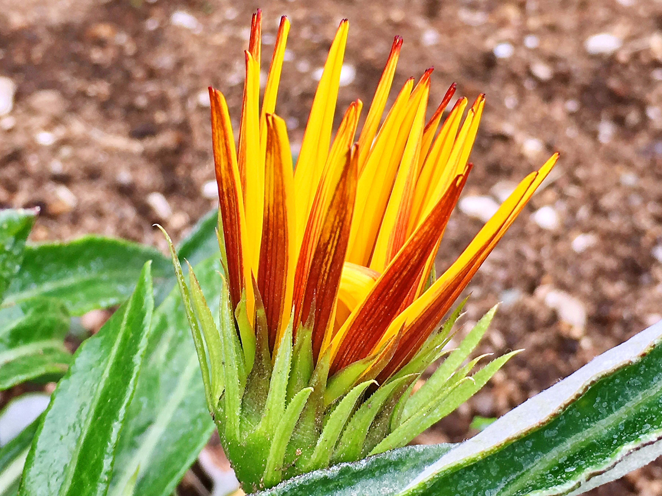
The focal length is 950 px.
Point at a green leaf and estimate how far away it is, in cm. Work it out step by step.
Pixel: (84, 272)
Opposite edges: (12, 280), (169, 263)
Apparent span = √((169 − 12)² + (280 − 263)²) = 158 px
Physical span ≈ 2.6 cm
Depth = focal length × physical span / apparent span = 950 × 2.6 / 158 = 15.6 cm
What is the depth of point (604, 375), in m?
0.090
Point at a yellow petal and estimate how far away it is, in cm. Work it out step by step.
Pixel: (252, 162)
Opposite edges: (250, 53), (256, 275)
Apparent span = √((256 − 250)² + (275 − 53)²) = 222 px
Physical span ≈ 2.2 cm
Depth = focal length × physical span / apparent span = 950 × 2.2 / 222 = 9.4 cm
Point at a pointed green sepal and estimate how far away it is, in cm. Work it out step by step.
Pixel: (191, 323)
Opposite edges: (159, 225), (215, 409)
Apparent span = √((215 − 159)² + (409 − 225)²) = 192 px
Physical span ≈ 2.1 cm
Depth = focal length × physical span / apparent span = 950 × 2.1 / 192 = 10.4 cm
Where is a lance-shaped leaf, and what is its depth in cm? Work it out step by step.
Pixel: (364, 422)
Opposite edges: (336, 462), (411, 374)
Apparent span = √((411 − 336)² + (462 − 374)²) = 116 px
Physical span ≈ 1.2 cm
Depth = focal length × physical span / apparent span = 950 × 1.2 / 116 = 9.8 cm
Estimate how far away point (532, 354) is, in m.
0.199
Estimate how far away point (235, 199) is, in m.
0.093
